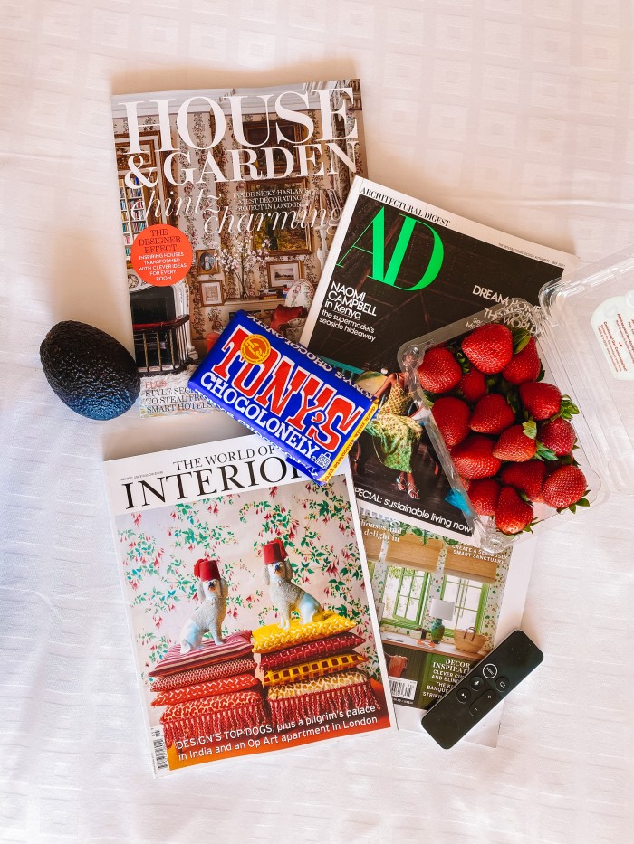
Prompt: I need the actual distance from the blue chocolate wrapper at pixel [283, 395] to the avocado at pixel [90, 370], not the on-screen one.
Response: Straight line: 16.5 cm.

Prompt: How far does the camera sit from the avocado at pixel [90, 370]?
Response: I'd estimate 61.0 cm.

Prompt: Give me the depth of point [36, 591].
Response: Depth: 66.0 cm.

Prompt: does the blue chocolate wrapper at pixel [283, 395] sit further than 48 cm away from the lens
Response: yep

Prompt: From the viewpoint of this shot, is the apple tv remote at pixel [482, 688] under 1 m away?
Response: yep

